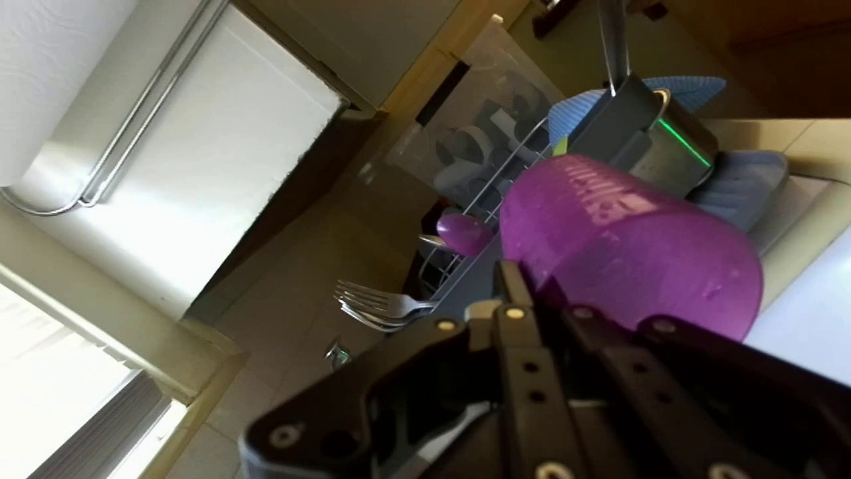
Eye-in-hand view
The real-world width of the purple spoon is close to 0.044 metres.
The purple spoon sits 0.408 metres from the camera.
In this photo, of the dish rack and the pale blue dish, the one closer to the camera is the dish rack.
